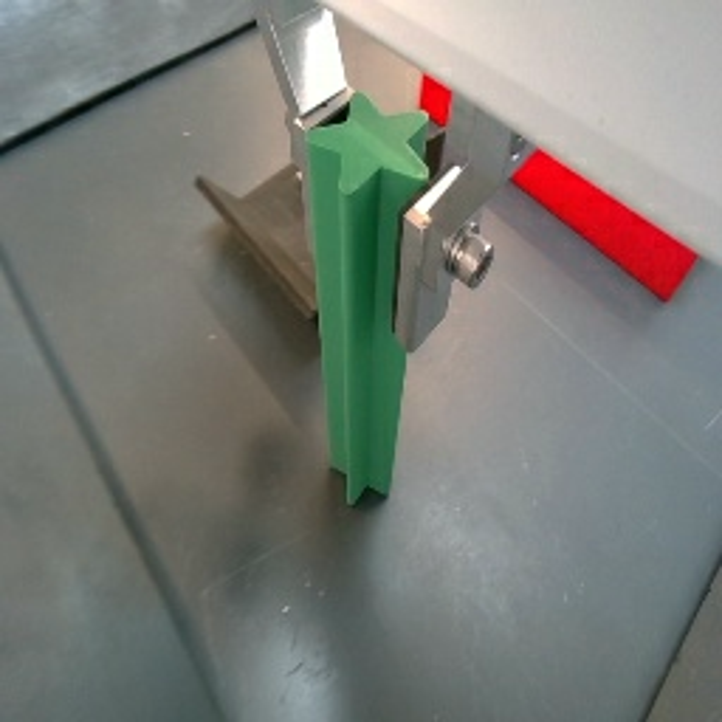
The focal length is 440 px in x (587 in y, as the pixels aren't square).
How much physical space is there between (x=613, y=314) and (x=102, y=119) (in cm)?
42.3

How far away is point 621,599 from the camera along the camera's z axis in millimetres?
213

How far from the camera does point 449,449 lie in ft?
0.813

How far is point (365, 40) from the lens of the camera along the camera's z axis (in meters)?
0.442

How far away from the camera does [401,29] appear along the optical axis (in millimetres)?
85

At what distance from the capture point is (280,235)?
310 mm

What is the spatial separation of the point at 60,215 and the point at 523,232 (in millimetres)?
345

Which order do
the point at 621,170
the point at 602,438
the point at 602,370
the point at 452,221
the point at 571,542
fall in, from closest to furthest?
the point at 621,170 < the point at 452,221 < the point at 571,542 < the point at 602,438 < the point at 602,370

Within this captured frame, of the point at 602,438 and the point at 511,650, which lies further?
the point at 602,438

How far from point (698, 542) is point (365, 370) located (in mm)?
194

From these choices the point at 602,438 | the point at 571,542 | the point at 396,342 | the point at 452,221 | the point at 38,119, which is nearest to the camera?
the point at 452,221

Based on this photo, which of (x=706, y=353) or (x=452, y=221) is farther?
(x=706, y=353)

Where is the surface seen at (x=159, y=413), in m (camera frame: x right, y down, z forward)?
(-0.113, 0.023, 0.256)

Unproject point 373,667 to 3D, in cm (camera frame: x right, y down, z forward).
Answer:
(1.0, 10.5, 20.1)

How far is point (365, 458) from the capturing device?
0.213 metres

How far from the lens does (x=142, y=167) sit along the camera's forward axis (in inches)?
13.87

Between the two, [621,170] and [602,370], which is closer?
[621,170]

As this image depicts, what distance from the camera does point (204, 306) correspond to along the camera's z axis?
0.955ft

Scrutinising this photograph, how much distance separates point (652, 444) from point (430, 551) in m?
0.140

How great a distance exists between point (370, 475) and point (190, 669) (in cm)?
10.4

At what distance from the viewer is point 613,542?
0.225 meters

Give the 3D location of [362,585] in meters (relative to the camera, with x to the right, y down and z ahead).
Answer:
(0.005, 0.083, 0.216)

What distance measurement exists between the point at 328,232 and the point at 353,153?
20mm
